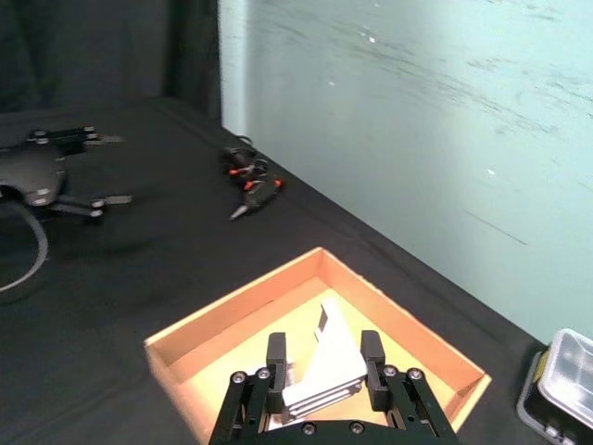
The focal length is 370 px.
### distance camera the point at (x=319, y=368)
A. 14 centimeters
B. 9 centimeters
A

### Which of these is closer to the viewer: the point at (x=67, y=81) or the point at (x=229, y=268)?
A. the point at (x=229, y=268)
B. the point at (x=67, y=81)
A

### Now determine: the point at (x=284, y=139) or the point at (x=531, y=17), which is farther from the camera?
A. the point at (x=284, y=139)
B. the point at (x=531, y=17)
A

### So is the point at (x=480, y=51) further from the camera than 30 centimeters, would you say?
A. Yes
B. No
A

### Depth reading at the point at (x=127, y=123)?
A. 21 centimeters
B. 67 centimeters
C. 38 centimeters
B

